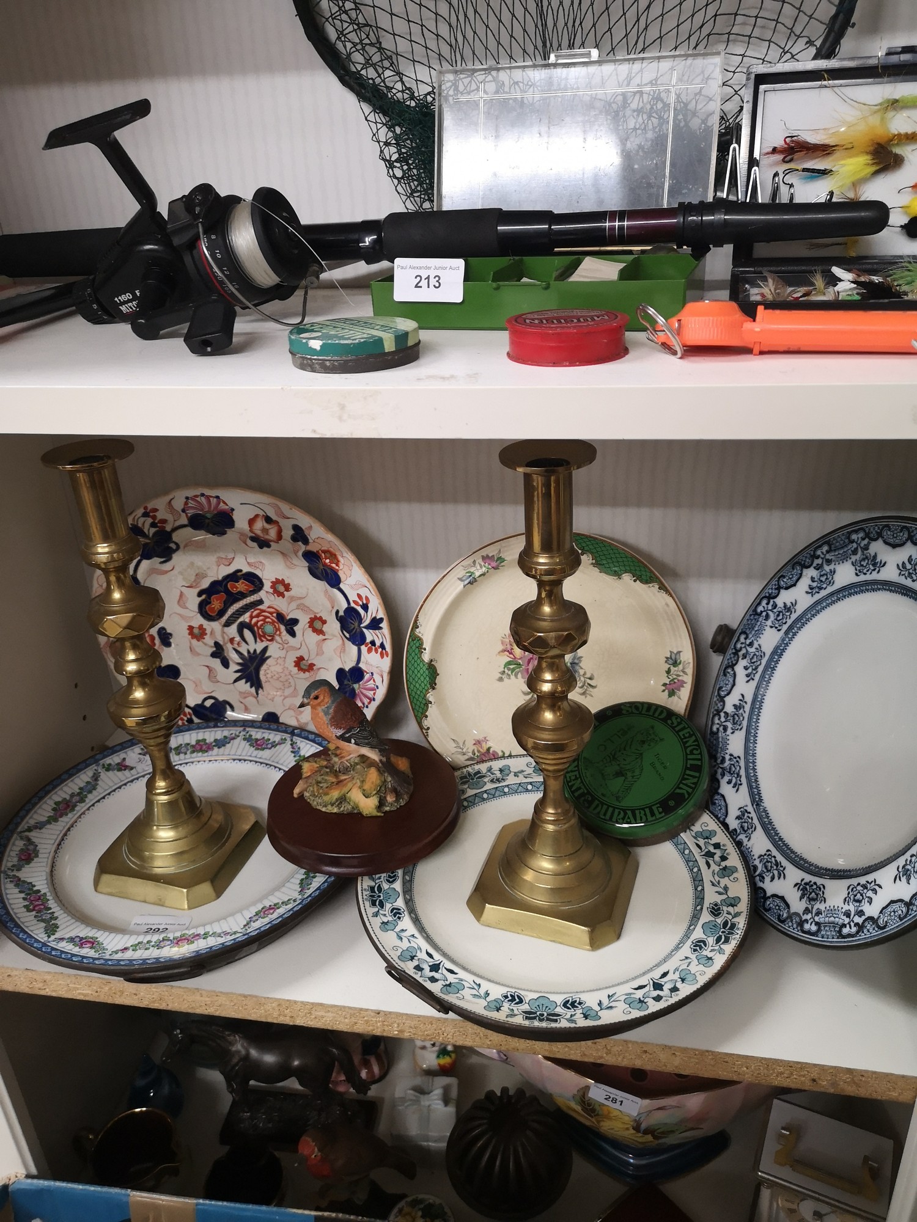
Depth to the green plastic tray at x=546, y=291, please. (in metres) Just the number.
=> 0.696
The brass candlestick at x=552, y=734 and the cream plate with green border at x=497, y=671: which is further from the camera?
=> cream plate with green border
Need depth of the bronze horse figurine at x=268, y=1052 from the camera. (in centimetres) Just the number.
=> 96.1
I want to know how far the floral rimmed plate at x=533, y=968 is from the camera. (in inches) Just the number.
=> 30.3
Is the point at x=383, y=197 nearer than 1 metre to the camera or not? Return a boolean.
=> True
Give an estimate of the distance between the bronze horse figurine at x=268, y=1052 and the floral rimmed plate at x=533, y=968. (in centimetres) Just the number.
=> 29.9
